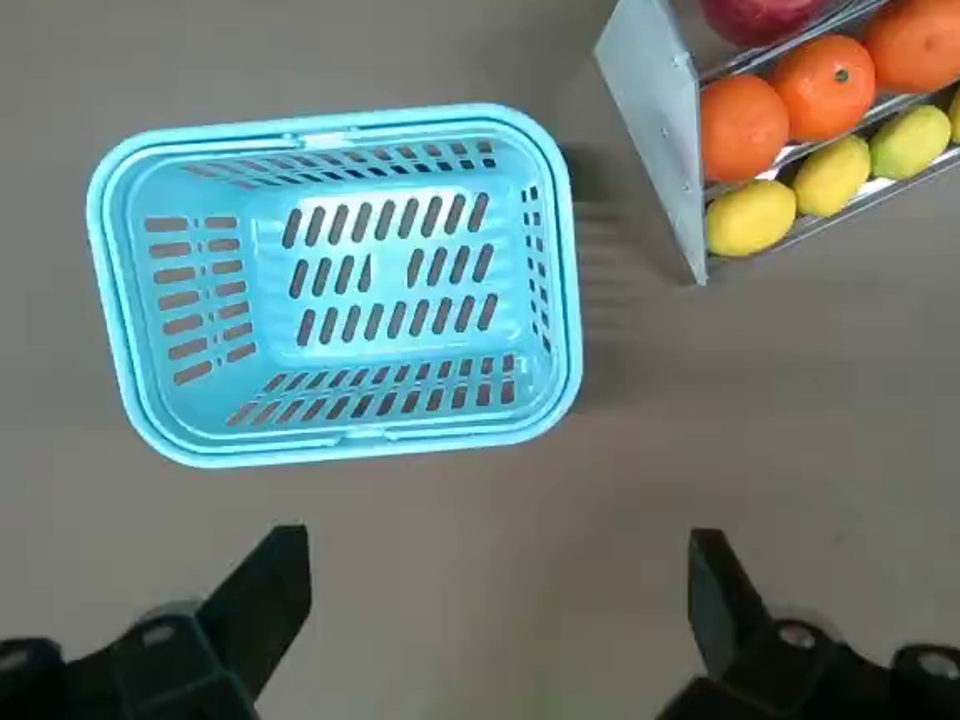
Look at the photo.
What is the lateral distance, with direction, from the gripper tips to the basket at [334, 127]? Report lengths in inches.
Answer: left 5.1 in
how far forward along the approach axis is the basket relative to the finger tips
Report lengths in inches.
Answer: 11.2 in
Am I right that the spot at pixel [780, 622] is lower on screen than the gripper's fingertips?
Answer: yes
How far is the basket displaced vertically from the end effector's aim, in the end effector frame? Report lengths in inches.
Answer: up 5.8 in
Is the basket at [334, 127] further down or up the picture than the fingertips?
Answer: up
